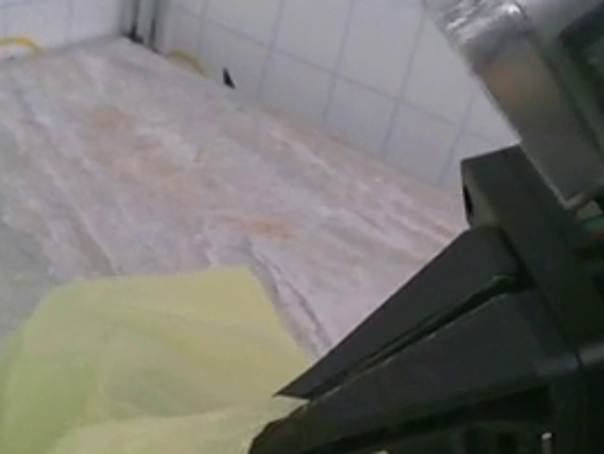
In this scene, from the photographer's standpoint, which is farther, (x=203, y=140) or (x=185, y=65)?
(x=185, y=65)

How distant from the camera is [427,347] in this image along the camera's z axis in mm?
163

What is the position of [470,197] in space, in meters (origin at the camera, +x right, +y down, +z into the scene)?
(0.037, -0.006, 0.197)

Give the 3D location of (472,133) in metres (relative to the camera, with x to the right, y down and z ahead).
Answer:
(0.155, -0.083, 0.821)

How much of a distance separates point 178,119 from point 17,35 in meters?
0.20

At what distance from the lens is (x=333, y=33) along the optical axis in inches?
34.11

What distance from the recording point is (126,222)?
618 mm

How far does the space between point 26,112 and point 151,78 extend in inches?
5.67

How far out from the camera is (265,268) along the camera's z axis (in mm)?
607

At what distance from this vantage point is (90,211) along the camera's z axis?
2.041 ft

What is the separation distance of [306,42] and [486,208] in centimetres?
72.2

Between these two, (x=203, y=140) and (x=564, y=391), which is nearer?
(x=564, y=391)

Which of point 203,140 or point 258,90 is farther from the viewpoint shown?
point 258,90

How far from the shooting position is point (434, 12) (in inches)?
5.07

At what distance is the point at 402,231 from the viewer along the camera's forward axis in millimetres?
690

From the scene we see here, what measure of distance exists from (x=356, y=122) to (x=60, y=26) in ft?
1.00

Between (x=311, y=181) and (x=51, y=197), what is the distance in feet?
0.69

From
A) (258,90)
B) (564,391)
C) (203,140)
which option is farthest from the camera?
(258,90)

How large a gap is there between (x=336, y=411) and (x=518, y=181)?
0.207 ft

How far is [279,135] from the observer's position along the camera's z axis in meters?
0.79

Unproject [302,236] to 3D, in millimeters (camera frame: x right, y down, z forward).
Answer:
(0, 8, 652)

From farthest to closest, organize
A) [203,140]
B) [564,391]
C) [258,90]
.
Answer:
[258,90]
[203,140]
[564,391]

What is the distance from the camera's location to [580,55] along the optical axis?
119mm
